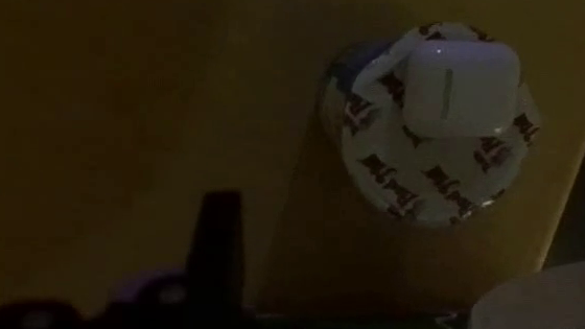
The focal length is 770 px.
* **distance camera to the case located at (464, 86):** 34 cm.
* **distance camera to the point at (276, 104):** 43 cm.
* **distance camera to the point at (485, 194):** 38 cm.
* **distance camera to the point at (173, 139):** 42 cm.
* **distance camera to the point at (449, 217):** 38 cm.
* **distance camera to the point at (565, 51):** 46 cm.
